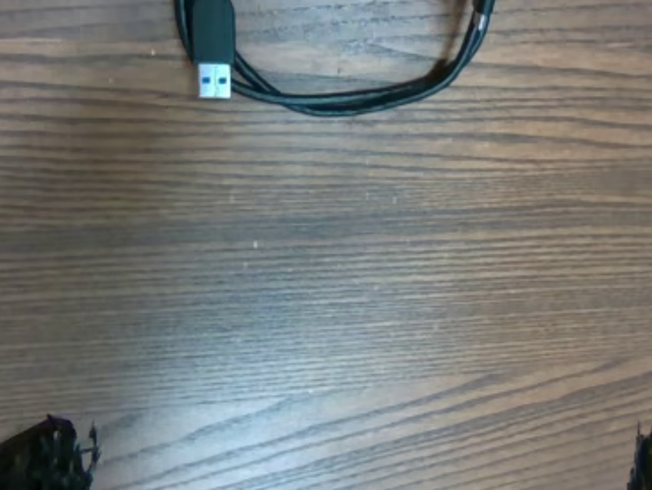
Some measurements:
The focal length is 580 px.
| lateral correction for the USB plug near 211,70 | Left: 58 mm |
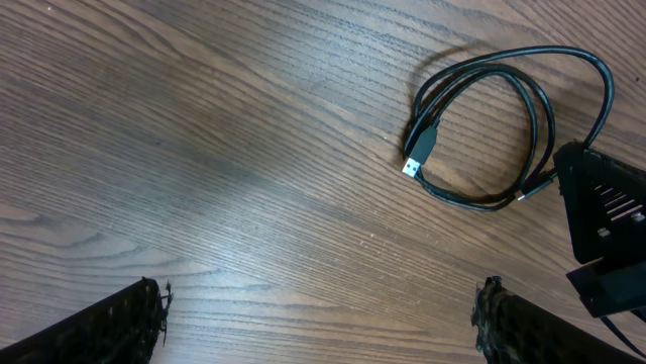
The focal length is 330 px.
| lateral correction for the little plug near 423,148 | Right: 76 mm |
